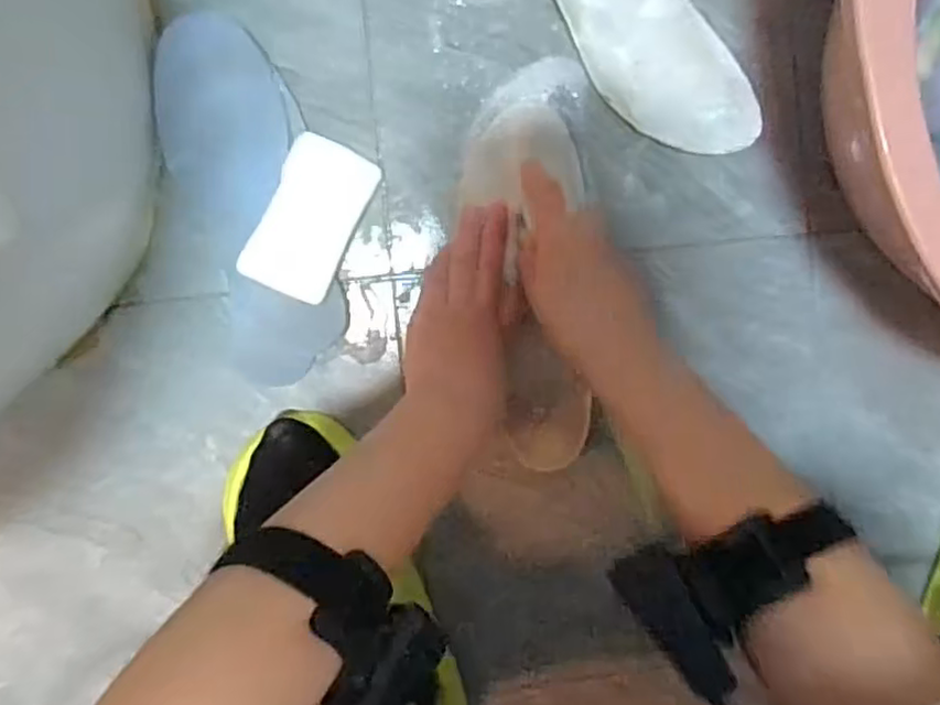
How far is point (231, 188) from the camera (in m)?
0.464
